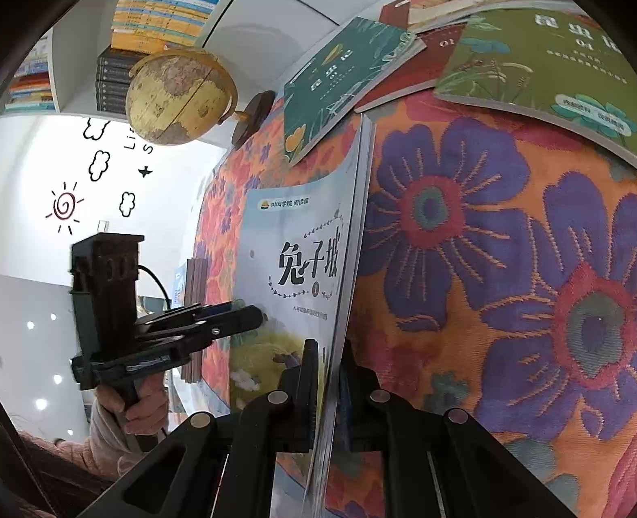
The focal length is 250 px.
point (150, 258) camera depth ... 55.7 in
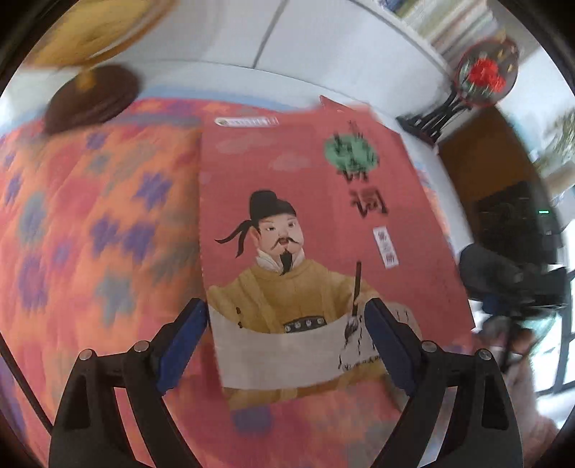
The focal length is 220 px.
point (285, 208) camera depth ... 6.5 in
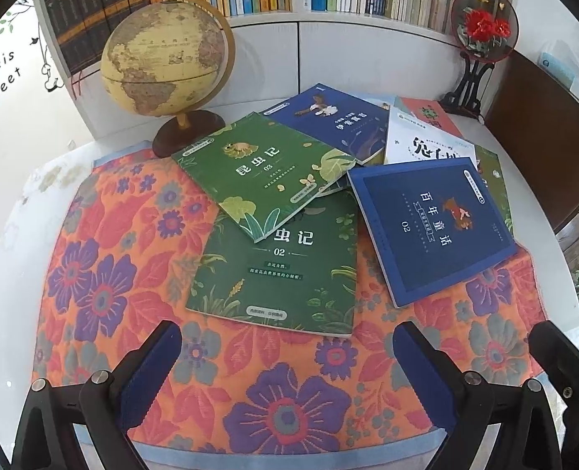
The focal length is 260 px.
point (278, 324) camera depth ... 9.0 in
